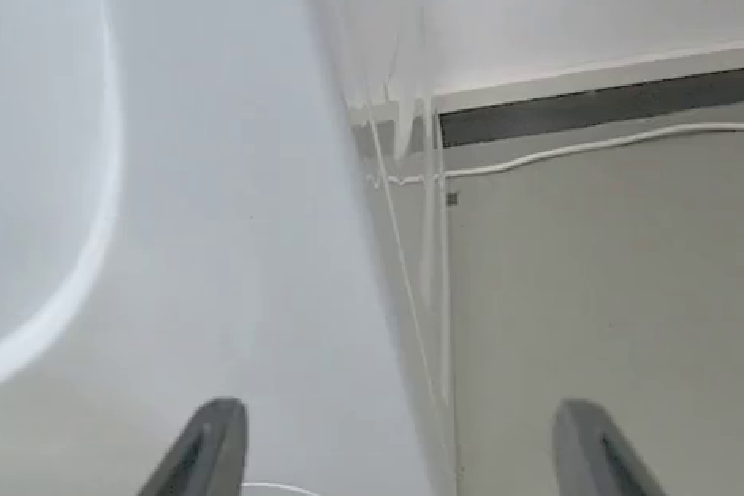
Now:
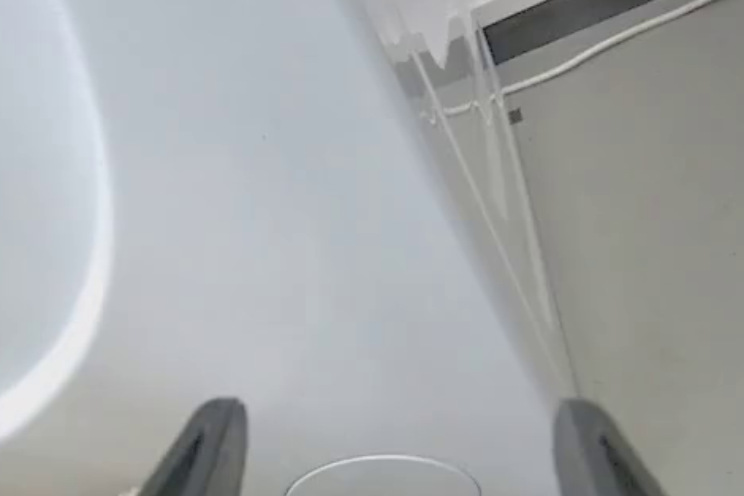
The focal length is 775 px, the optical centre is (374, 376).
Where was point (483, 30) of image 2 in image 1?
[440, 116]
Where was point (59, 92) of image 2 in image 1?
[87, 139]
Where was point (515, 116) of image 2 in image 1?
[452, 199]
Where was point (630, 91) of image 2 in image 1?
[556, 203]
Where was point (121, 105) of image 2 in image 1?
[140, 167]
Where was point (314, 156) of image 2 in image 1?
[286, 239]
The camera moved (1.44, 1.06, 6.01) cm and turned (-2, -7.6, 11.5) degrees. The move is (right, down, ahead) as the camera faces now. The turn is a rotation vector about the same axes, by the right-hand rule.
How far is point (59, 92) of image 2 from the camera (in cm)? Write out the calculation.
In image 1: (87, 139)
Lens distortion: small
Without the rotation = (87, 139) rotated by (2, 7.6, -11.5) degrees = (154, 170)
Disparity in x = 154 - 59 = 95 px
Pixels from centre = 154 - 374 = -220 px
Depth = (focal length · move right - pixels from centre · move ahead) / disparity = (775 · 1.44 - (-220) · 6.01) / 95 = (1116 - (-1322.2)) / 95 = 2438.2 / 95 = 25.7 cm
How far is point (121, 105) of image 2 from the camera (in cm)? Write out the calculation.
In image 1: (140, 167)
Lens distortion: small
Without the rotation = (140, 167) rotated by (2, 7.6, -11.5) degrees = (208, 185)
Disparity in x = 208 - 121 = 87 px
Pixels from centre = 208 - 374 = -166 px
Depth = (focal length · move right - pixels from centre · move ahead) / disparity = (775 · 1.44 - (-166) · 6.01) / 87 = (1116 - (-997.66)) / 87 = 2113.66 / 87 = 24.3 cm
